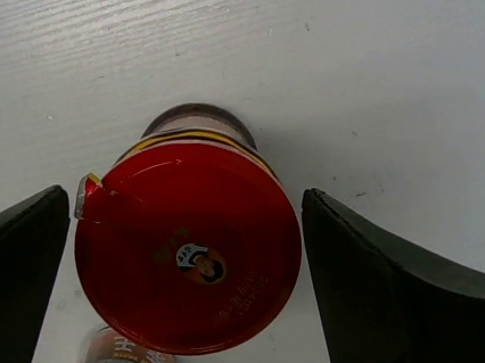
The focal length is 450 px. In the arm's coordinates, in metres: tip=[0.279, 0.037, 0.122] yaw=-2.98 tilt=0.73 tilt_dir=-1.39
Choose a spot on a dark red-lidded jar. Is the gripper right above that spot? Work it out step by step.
Dark red-lidded jar: at (187, 249)
Going straight down, the gripper lands at: (185, 197)
Error right in the picture: about 0.003 m
Error up in the picture: about -0.008 m
Picture right, in the arm's axes = (cos(yaw), sin(yaw)) = (cos(-2.98), sin(-2.98)) = (-0.987, -0.161)
Picture up, in the arm's axes = (-sin(yaw), cos(yaw)) = (0.161, -0.987)
Move = error right * picture right + error up * picture up = 0.003 * (-0.987, -0.161) + (-0.008) * (0.161, -0.987) = (-0.004, 0.007) m
Goal = tip + move = (0.279, 0.037) + (-0.004, 0.007) = (0.275, 0.044) m
Length of the move = sqrt((-0.004)^2 + 0.007^2) = 0.008 m
Lined up (within 0.02 m)? 0.008 < 0.02, so yes
